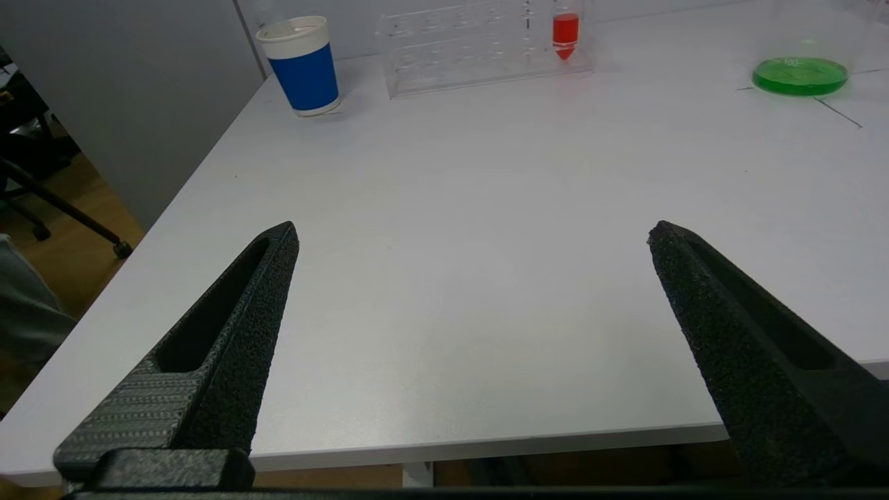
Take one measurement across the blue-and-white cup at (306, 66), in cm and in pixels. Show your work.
Actual size ~ 6.5 cm
Endpoints: (275, 72), (333, 61)
Size in the image = sqrt((333 - 275)**2 + (72 - 61)**2) = 59 px
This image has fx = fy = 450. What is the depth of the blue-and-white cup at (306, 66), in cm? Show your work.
Distance = focal length * actual size / size in the image = 450 * 6.5 / 59 = 49.6 cm
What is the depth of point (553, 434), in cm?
21.0
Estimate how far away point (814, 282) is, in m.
0.252
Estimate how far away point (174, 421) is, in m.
0.065
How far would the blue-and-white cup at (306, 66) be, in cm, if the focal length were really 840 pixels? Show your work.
Distance = focal length * actual size / size in the image = 840 * 6.5 / 59 = 92.5 cm
